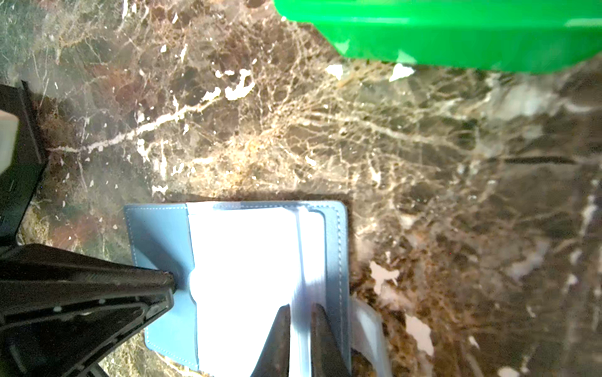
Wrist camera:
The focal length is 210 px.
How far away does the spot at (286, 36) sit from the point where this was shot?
About 4.2 inches.

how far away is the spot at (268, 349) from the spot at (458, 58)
~4.2 inches

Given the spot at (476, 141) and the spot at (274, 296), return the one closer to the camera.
The nearer one is the spot at (476, 141).

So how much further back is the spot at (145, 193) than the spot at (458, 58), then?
3.7 inches more distance.

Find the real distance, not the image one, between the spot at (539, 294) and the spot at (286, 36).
roughly 5.6 inches

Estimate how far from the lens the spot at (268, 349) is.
Close to 2.6 inches.

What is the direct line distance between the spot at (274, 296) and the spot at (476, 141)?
Around 4.2 inches.

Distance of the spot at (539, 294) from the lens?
The camera is 2.8 inches from the spot at (539, 294).

